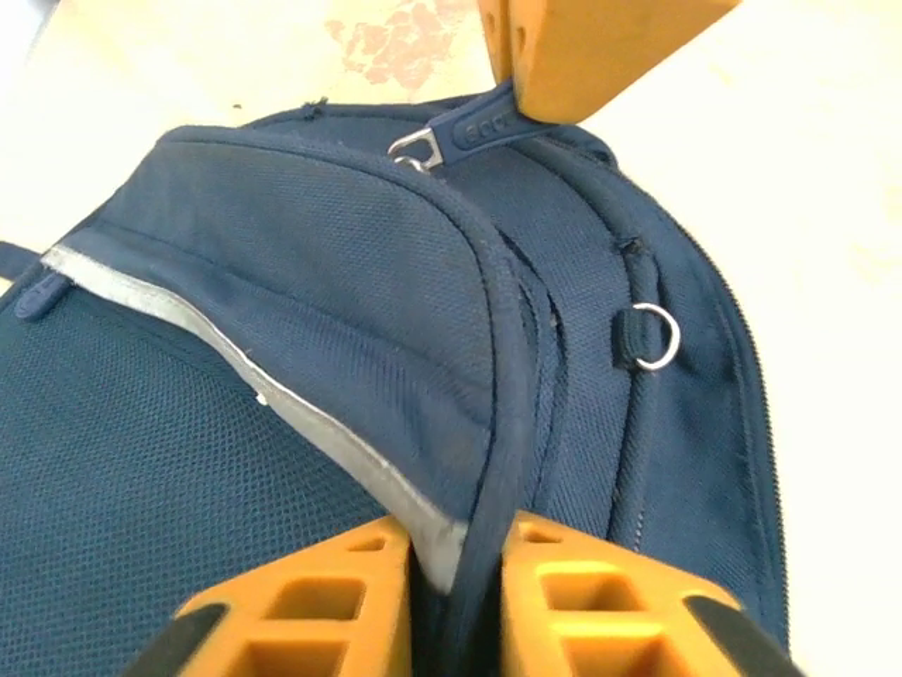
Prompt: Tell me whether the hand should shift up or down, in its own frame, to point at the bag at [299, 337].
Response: Up.

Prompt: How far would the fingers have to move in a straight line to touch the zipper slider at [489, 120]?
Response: 8.1cm.

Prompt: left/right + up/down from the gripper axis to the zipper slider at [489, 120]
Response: Right 0.8cm and up 6.2cm.

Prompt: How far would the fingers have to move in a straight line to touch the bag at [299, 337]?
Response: 5.0cm.

